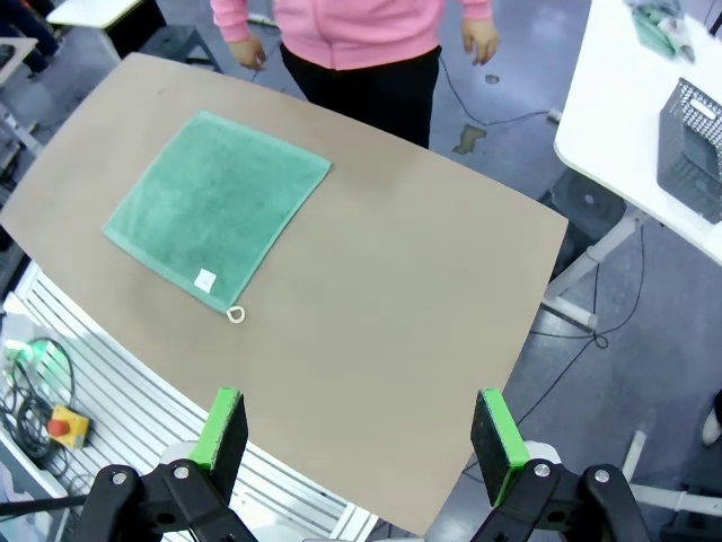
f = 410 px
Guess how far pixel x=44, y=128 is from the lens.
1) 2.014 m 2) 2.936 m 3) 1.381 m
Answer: 1)
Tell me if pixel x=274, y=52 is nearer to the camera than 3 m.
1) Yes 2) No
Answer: 1)
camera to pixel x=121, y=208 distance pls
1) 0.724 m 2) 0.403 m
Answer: 1)
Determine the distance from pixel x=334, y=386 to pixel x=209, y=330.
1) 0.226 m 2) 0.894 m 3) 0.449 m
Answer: 1)
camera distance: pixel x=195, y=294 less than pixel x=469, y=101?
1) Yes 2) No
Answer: 1)
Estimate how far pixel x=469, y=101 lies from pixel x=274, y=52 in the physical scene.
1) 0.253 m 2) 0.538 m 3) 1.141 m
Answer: 3)
